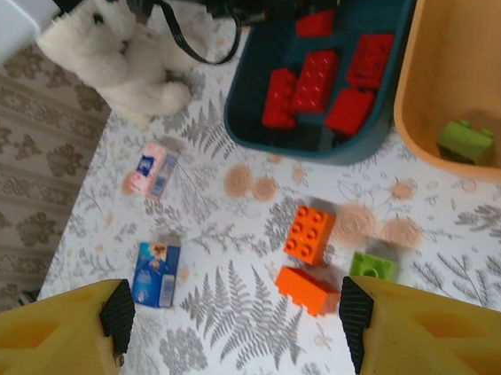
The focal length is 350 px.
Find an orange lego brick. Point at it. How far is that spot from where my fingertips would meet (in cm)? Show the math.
Where the fingertips would meet: at (237, 293), depth ≈ 9.3 cm
Orange lego brick: at (312, 226), depth ≈ 31.7 cm
Forward = object depth − fingertip depth = 31.7 − 9.3 = 22.4 cm
Right of the fingertips ≈ 7.1 cm
Down from the fingertips ≈ 2.3 cm
Straight-line distance = √(forward² + right² + down²) = √(22.4² + 7.1² + 2.3²) = 23.6 cm
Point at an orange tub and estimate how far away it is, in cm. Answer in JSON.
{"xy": [459, 51], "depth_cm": 29.7}
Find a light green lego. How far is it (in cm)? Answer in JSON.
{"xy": [365, 264], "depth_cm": 27.8}
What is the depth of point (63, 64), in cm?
43.0
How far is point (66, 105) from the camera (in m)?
0.662
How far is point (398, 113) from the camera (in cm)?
25.2
